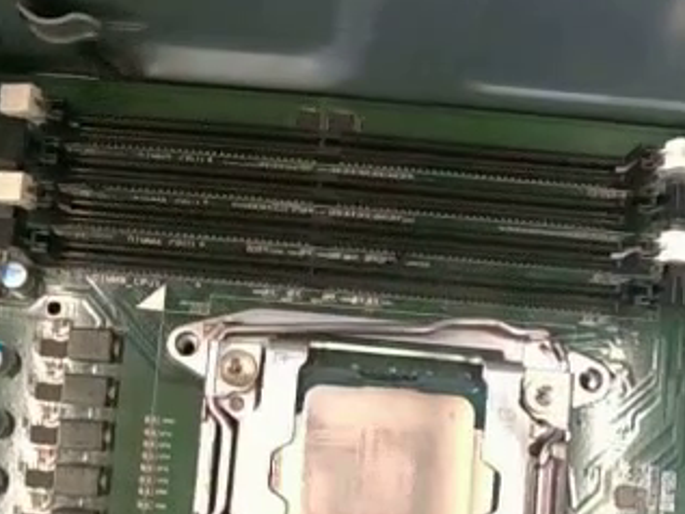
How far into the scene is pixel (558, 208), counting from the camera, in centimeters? 20.8 centimeters
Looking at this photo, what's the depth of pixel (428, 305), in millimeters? 203 millimeters
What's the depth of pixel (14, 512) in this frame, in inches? 7.3 inches
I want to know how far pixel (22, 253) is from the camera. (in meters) 0.193 meters
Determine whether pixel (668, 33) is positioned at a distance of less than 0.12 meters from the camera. no
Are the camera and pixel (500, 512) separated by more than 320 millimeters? no
